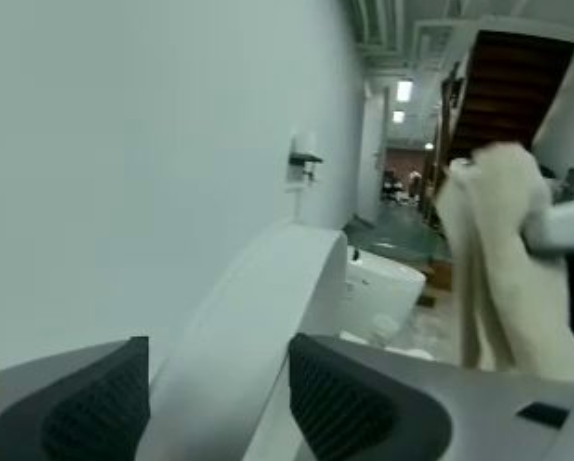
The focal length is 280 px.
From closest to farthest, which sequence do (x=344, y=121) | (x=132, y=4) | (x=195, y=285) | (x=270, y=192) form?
(x=132, y=4), (x=195, y=285), (x=270, y=192), (x=344, y=121)

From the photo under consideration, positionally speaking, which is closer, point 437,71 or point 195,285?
point 195,285

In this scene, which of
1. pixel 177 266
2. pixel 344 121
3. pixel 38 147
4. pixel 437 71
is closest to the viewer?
pixel 38 147

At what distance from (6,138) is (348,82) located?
2.634m

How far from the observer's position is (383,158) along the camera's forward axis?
4.043m

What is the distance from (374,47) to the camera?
2920 millimetres

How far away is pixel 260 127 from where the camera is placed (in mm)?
941

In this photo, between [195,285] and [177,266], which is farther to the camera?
[195,285]

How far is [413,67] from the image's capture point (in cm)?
352.6

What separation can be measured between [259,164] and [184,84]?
45.6cm

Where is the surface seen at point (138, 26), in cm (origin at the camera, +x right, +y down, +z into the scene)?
(-25.9, -38.5, 39.3)

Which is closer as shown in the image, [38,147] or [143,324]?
[38,147]

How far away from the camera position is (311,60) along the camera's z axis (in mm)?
1361

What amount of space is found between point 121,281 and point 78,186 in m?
0.217

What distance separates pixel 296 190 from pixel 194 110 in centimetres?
88.6

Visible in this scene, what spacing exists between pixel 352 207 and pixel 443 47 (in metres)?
2.291

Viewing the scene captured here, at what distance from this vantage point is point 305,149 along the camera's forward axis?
125.1 centimetres

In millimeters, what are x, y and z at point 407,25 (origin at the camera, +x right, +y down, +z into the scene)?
(1394, -2105, 2551)

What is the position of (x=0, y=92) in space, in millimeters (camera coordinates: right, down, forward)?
(-358, -179, 213)

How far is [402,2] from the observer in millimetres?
2062

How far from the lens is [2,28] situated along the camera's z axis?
0.610 feet

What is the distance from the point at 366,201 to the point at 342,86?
7.257ft

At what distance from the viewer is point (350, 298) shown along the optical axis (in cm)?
170.9
